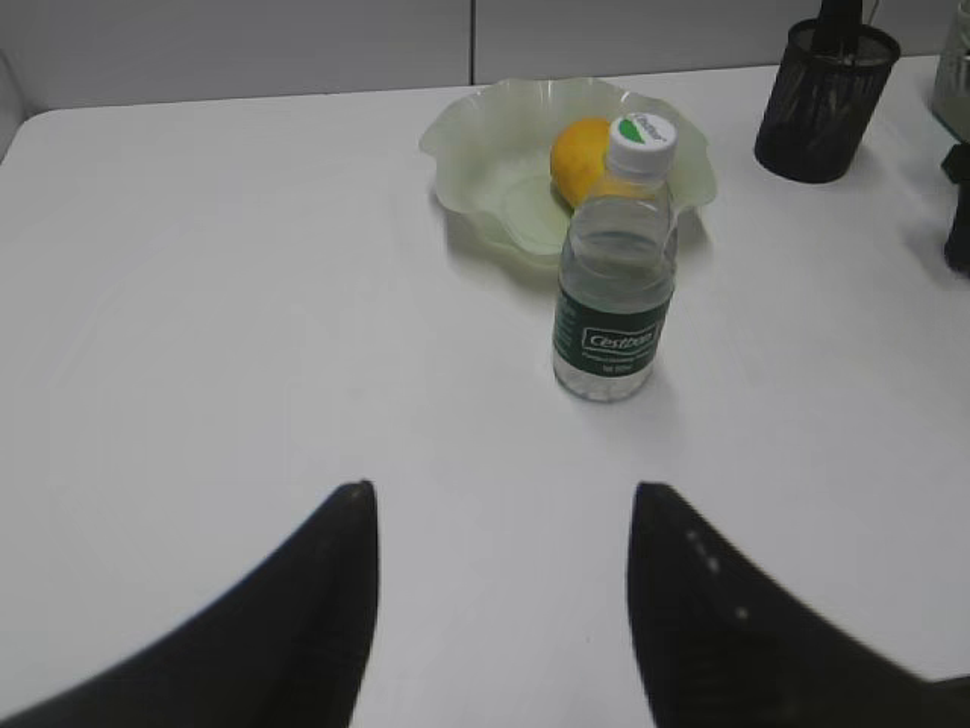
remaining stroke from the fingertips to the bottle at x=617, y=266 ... 25.9 cm
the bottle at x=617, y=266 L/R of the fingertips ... right
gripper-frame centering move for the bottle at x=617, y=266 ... right 6.2 cm and down 2.8 cm
